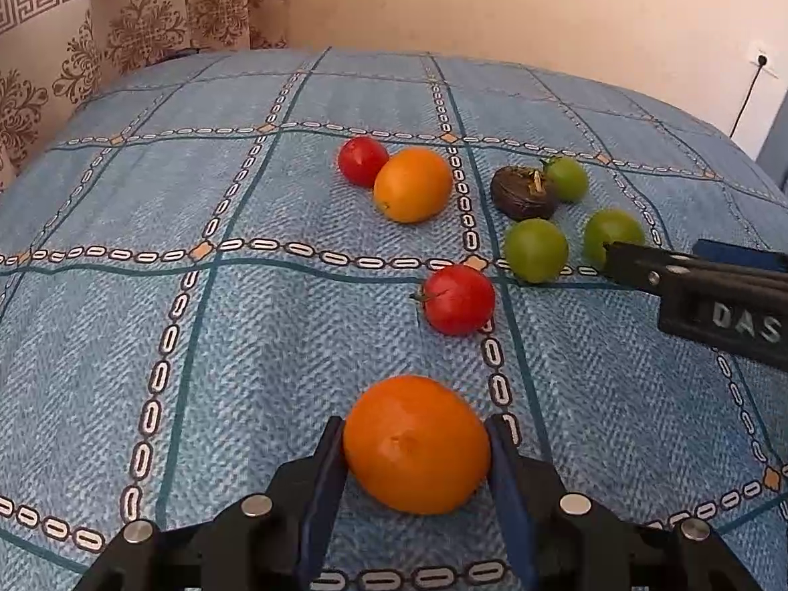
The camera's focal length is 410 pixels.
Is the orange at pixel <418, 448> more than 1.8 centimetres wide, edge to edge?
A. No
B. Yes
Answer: B
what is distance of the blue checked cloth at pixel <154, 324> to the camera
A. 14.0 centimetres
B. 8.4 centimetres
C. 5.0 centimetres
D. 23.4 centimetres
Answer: A
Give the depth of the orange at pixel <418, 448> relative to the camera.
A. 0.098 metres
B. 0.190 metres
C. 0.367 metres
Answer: A
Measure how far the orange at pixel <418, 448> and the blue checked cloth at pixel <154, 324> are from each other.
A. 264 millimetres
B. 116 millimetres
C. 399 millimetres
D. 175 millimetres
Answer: B
